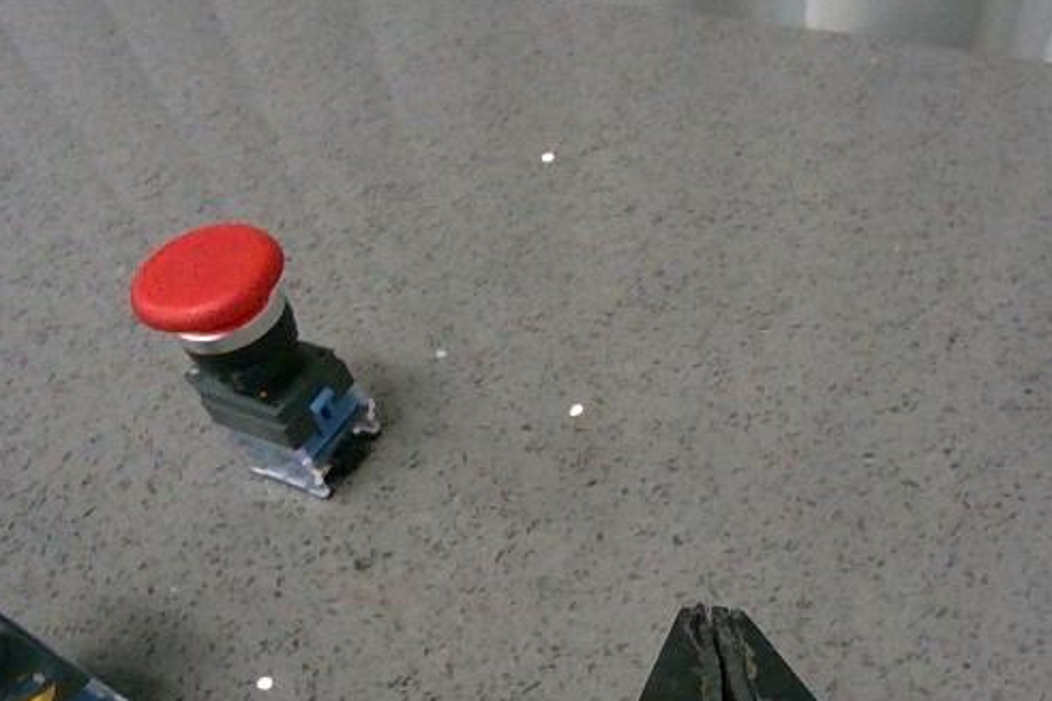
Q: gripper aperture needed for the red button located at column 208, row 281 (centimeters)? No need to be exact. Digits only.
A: 4
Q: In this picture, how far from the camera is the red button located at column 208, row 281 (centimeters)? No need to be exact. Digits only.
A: 21
